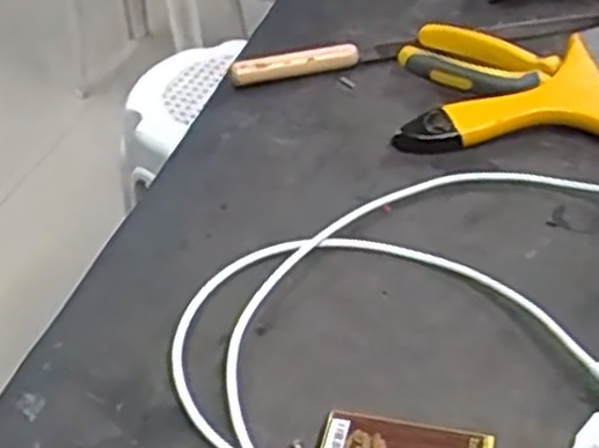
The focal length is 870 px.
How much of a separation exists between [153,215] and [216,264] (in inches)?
2.72

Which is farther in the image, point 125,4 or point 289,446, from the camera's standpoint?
point 125,4

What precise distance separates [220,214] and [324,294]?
0.302 feet

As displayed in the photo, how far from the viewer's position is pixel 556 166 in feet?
1.71

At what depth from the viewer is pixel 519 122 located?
538mm

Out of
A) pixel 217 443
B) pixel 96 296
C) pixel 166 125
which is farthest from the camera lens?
pixel 166 125

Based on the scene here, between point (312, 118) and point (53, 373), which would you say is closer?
point (53, 373)

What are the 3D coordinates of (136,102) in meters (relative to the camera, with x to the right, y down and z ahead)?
(-0.226, -0.168, 1.234)

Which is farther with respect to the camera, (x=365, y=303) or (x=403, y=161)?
(x=403, y=161)

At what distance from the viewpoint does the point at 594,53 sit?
0.56m

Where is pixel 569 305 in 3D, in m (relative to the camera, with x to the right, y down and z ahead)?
(0.136, 0.041, 0.429)

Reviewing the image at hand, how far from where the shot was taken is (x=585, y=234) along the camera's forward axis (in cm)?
47.1

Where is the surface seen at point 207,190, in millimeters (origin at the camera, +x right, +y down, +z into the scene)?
(-54, -20, 520)

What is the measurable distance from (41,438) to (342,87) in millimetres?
331

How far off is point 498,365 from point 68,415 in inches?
7.62

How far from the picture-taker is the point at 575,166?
20.66 inches

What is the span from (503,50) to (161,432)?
1.182 ft

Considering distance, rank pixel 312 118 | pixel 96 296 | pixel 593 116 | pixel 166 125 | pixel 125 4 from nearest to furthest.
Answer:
pixel 96 296 < pixel 593 116 < pixel 312 118 < pixel 166 125 < pixel 125 4

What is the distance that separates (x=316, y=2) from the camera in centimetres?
75.0

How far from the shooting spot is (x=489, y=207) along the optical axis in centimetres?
49.6

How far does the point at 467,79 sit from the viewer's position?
58.1 centimetres

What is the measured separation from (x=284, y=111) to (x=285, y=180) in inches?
3.35

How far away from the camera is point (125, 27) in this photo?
2365 mm
